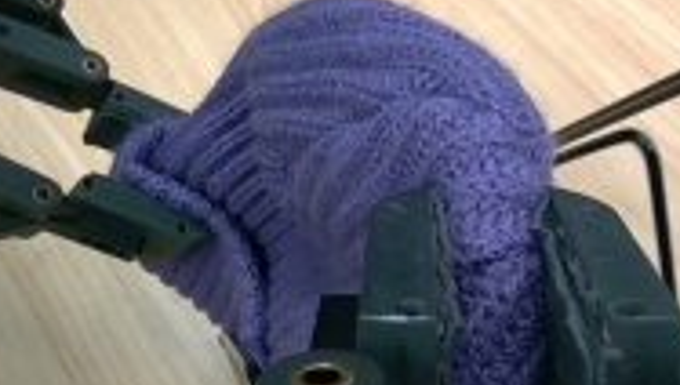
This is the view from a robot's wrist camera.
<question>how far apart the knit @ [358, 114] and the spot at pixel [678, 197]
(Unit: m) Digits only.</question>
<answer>0.263</answer>
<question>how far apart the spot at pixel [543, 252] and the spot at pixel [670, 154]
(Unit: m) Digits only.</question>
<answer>0.304</answer>
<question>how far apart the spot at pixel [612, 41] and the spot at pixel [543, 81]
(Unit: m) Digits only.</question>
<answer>0.047</answer>
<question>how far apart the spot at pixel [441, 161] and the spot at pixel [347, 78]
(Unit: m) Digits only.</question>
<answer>0.035</answer>
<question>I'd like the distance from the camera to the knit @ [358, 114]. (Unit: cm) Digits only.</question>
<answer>14.1</answer>
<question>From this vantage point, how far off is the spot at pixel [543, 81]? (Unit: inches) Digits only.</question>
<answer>15.6</answer>
